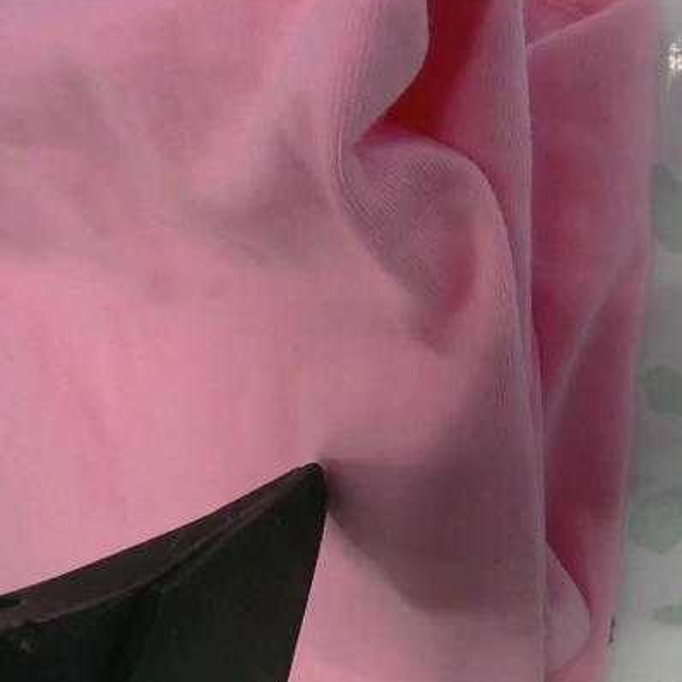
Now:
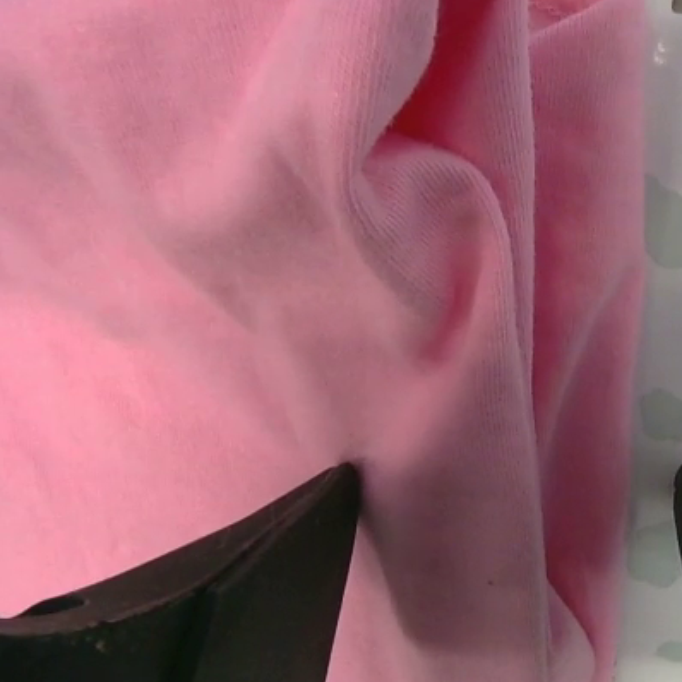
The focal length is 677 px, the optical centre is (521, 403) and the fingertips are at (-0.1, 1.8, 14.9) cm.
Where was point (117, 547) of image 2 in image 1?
[153, 496]
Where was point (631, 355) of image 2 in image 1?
[634, 334]
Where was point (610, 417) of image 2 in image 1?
[615, 391]
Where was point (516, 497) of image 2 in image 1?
[515, 473]
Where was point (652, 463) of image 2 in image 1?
[654, 435]
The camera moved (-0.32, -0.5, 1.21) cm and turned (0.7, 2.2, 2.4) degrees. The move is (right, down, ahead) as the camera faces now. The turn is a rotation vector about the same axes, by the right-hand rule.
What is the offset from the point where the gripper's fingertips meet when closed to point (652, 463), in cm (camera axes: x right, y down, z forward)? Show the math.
Match in image 1: (654, 435)
Lens distortion: small
Without the rotation = (654, 435) rotated by (-0.7, -2.2, -2.4) degrees = (629, 438)
Disparity in y = 438 - 463 = -25 px
Pixels from centre = 438 - 403 = 35 px
Depth = (focal length × move down - pixels from centre × move ahead) / disparity = (677 × (-0.5) - 35 × 1.21) / (-25) = (-338.5 - 42.35) / (-25) = -380.85 / (-25) = 15.2 cm
Right of the camera = (x - centre x) × depth / focal length = (652 - 521) × 15.2 / 677 = 2.9 cm
Down from the camera = (y - centre y) × depth / focal length = (463 - 403) × 15.2 / 677 = 1.3 cm
From the fingertips = (right, down, depth) - fingertips = (2.9, 1.3, 15.2) - (-0.1, 1.8, 14.9) = (3.0, -0.5, 0.3) cm
Between the fingers? maybe
